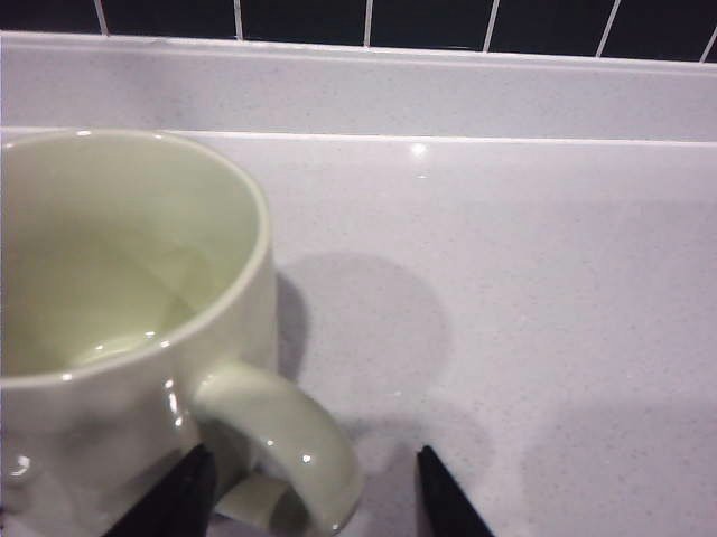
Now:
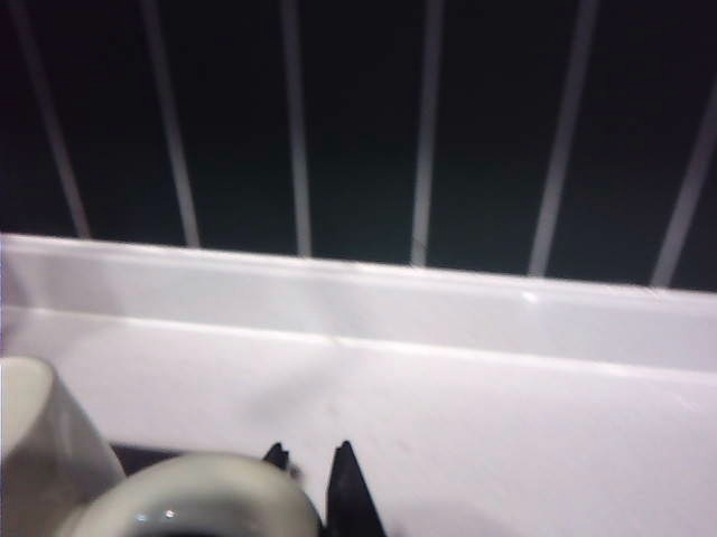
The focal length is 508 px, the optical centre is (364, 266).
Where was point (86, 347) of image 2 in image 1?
out of view
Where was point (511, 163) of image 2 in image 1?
out of view
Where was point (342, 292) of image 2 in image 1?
[157, 69]
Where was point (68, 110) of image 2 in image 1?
out of view
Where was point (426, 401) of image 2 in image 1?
[262, 179]
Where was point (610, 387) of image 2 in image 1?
[446, 157]
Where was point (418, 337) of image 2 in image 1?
[254, 122]
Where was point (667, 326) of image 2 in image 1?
[497, 89]
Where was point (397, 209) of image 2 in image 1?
out of view
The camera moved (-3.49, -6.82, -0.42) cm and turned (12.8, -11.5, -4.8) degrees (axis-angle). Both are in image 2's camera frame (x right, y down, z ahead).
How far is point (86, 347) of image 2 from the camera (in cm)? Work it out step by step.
In image 1: out of view, so can't triangulate
Depth ≈ 34.6 cm
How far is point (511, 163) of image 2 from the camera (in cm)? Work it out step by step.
In image 1: out of view, so can't triangulate
Depth ≈ 30.2 cm
